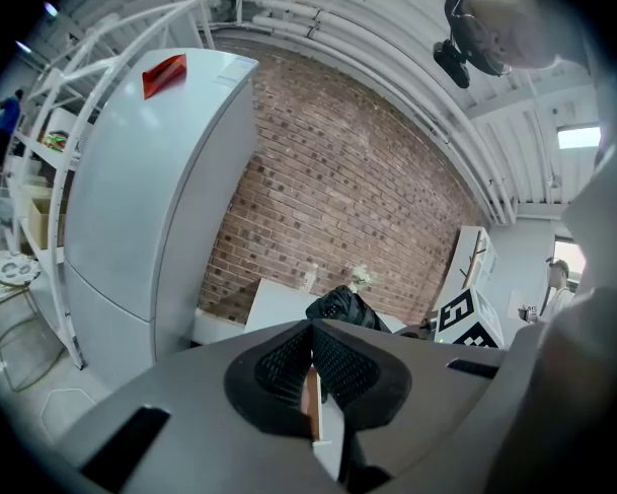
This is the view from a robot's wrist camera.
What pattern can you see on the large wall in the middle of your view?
The wall has a pattern of reddish-brown bricks with light mortar lines.
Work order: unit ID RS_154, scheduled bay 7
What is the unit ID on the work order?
RS_154
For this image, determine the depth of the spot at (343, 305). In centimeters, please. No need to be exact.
20 cm
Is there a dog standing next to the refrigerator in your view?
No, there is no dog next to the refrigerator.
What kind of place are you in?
You are indoors, in a room with a white ceiling and exposed pipes.
